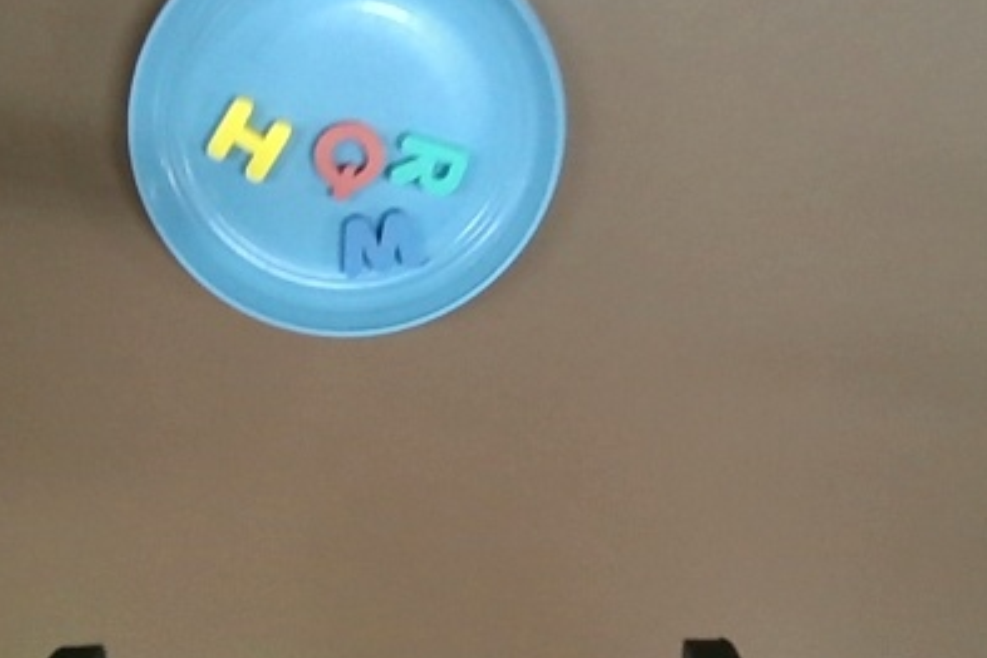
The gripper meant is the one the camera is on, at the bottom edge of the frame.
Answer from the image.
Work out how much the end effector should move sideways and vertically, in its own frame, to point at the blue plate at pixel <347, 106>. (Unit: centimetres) left: 4.0cm, then up: 11.6cm
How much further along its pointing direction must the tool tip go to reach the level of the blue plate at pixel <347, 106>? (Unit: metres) 0.307m
